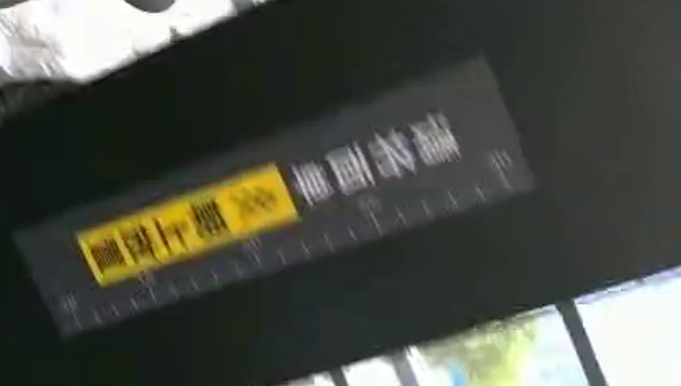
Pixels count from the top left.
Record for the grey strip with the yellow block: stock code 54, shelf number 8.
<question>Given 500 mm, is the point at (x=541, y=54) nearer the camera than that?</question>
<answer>Yes</answer>
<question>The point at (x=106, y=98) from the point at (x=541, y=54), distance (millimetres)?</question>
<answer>The distance of the point at (x=106, y=98) from the point at (x=541, y=54) is about 149 mm.</answer>
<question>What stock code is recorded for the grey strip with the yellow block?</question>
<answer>Stock code 54</answer>
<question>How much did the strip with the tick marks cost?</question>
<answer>I can't tell its price from the photo.</answer>
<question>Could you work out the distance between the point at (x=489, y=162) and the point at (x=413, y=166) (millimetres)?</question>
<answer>The estimated distance from the point at (x=413, y=166) to the point at (x=489, y=162) is 24 mm.</answer>
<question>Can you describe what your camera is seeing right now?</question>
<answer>I see a blurry, tilted close-up of a dark surface bearing a grey strip with a yellow block, blurred lettering and ruler-like tick marks, with bright areas at the top left and along the bottom.</answer>
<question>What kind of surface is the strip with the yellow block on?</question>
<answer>A dark, nearly black surface</answer>
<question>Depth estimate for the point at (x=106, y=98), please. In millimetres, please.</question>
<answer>The z-distance from the camera to the point at (x=106, y=98) is 247 mm.</answer>
